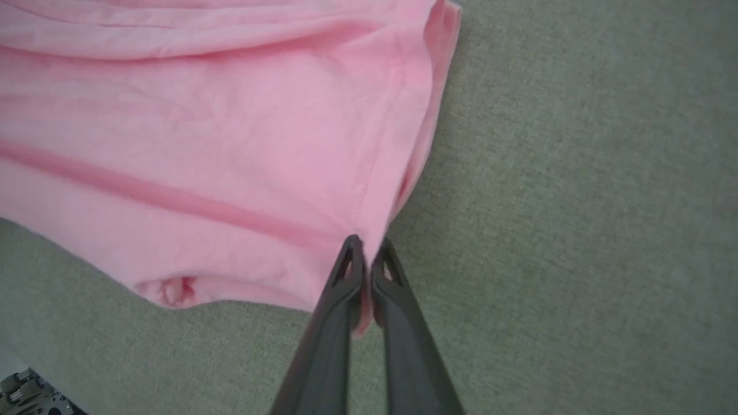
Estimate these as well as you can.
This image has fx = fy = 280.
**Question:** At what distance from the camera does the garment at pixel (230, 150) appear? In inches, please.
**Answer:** 5.2 inches

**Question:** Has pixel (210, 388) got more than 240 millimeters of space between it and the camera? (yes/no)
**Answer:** no

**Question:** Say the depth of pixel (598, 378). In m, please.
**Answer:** 0.124 meters

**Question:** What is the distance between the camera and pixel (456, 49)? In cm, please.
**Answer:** 14.9 centimeters

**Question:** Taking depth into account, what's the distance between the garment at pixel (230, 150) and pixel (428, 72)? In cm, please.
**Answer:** 9.7 centimeters

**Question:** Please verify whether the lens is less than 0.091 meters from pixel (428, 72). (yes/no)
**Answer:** no

